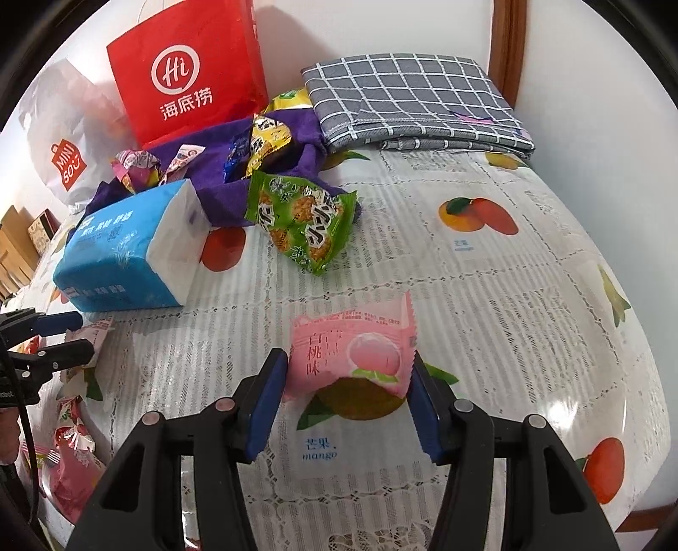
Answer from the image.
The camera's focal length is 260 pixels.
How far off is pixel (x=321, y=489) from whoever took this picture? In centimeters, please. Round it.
10 centimeters
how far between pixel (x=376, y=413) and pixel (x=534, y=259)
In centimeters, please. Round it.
18 centimeters
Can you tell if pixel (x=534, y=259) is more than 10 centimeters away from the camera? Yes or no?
Yes
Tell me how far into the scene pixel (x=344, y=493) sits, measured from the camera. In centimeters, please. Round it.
10 centimeters
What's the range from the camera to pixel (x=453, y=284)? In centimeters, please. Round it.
17 centimeters
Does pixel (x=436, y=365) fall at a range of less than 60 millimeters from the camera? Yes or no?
No
